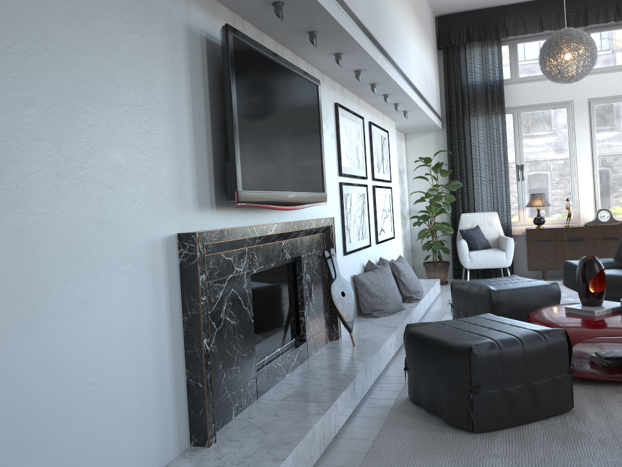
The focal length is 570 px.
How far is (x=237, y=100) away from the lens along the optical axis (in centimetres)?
230

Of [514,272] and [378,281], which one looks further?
[514,272]

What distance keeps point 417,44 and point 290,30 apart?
2.90m

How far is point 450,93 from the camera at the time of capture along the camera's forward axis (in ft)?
23.1

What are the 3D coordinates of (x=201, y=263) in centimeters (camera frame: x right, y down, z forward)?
(-39, 11, 205)

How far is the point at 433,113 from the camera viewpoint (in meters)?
6.35

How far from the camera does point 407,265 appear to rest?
4957 millimetres

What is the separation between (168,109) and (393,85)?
2648 millimetres

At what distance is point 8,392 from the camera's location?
136cm

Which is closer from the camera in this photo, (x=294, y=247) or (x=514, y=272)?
(x=294, y=247)

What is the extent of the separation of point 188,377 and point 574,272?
11.3 feet

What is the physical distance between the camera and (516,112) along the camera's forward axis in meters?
6.88

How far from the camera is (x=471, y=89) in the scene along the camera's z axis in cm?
692

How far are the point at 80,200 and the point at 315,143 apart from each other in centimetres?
179

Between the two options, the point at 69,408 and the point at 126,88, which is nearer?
the point at 69,408

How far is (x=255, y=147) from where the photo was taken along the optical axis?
8.00 ft

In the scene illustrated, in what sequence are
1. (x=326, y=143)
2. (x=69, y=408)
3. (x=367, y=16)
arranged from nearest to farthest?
(x=69, y=408), (x=367, y=16), (x=326, y=143)

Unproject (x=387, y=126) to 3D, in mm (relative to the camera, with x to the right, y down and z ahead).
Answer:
(781, -1094, 5791)

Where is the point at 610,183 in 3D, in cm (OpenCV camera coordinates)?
(351, -59, 662)

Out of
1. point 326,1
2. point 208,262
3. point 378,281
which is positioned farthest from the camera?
point 378,281

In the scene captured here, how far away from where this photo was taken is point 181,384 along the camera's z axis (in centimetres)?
205

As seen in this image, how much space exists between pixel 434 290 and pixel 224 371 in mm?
3732

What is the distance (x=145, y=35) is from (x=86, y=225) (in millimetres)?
716
